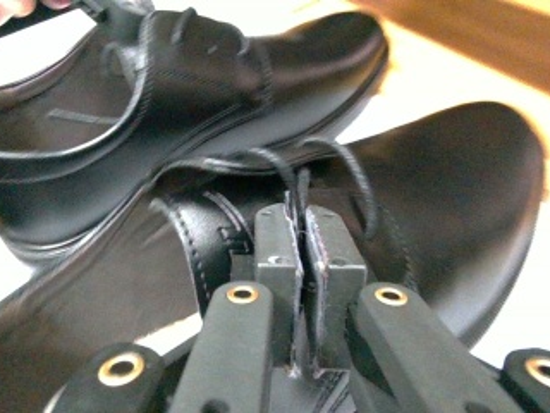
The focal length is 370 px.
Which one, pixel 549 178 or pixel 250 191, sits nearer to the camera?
pixel 250 191

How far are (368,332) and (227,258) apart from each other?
0.144ft

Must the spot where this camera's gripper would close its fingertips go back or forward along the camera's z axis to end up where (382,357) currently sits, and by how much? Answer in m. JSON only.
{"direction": "back", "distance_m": 0.052}

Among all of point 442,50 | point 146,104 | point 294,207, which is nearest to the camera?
point 294,207

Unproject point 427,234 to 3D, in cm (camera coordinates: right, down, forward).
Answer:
(5.5, 1.0, 13.8)

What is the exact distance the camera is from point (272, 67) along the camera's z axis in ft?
0.671

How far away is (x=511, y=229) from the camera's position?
0.562 ft

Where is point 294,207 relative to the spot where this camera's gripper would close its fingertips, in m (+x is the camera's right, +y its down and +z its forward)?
(0.003, -0.008, 0.001)

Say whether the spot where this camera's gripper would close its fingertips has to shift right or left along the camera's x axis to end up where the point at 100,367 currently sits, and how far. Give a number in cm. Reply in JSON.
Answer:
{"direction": "left", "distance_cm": 2.9}

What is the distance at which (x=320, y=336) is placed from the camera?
0.079 m

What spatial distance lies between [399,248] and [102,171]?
0.127m

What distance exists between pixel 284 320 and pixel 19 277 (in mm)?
216

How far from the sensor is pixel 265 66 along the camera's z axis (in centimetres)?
20.1

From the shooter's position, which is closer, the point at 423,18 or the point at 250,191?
the point at 250,191

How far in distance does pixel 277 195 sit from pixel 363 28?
19.0 cm

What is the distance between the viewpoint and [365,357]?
0.069 m

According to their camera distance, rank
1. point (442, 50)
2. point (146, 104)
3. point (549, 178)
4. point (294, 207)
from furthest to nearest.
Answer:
point (442, 50), point (549, 178), point (146, 104), point (294, 207)

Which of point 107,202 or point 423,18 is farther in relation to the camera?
point 423,18

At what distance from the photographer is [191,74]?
0.170 m

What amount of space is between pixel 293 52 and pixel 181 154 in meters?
0.095

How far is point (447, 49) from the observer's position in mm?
305

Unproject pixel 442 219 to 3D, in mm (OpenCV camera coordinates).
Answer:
(66, 5, 150)

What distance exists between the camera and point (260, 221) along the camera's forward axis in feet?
0.319

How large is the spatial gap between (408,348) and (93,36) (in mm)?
203

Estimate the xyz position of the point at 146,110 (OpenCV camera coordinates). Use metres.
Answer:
(-0.056, -0.042, 0.161)

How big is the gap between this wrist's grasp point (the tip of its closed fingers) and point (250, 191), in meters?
0.019

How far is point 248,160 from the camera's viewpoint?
0.397ft
